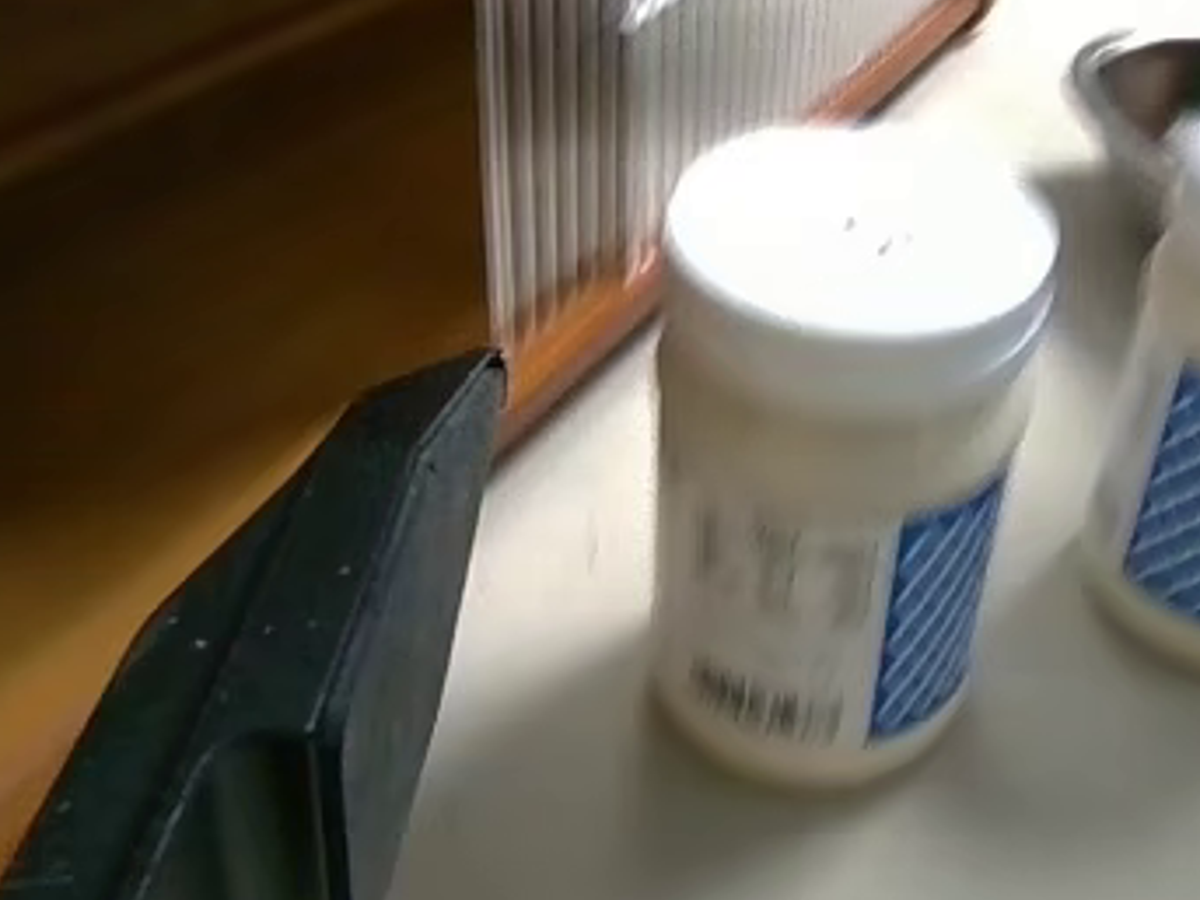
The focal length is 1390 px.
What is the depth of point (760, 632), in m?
0.217
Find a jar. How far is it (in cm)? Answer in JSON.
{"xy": [858, 274], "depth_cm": 19.5}
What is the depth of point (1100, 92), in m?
0.377
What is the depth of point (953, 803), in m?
0.236
